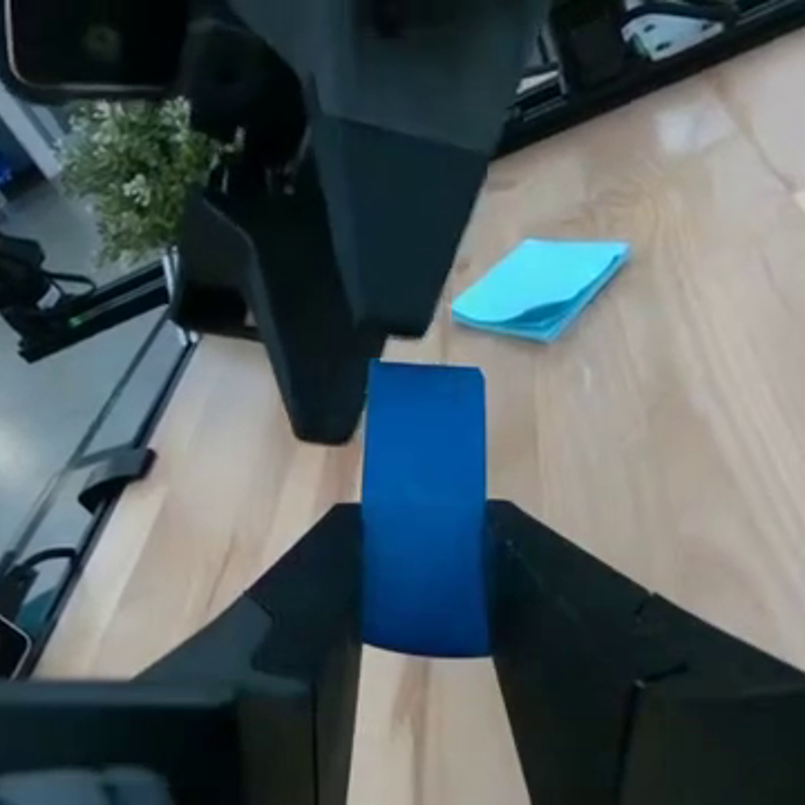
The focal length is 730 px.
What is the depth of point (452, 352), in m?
0.410
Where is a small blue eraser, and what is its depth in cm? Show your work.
Position in the image: (425, 481)
Endpoints: (425, 365), (425, 656)
Apparent span = 656 - 365 = 291 px
Real span: about 4.8 cm
Distance = focal length * real span / apparent span = 730 * 4.8 / 291 = 12.0 cm
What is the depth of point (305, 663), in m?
0.061
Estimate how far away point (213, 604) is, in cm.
34.9
